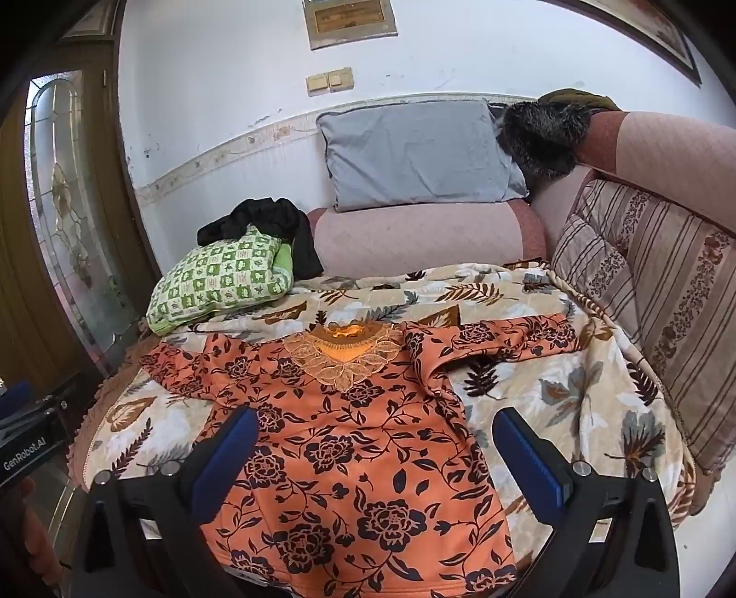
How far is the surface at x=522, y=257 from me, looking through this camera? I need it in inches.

29.6in

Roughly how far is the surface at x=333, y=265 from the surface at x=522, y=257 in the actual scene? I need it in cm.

57.5cm

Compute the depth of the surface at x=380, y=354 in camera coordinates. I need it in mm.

562mm

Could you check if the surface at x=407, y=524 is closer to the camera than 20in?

Yes

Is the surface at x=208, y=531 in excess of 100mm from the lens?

Yes

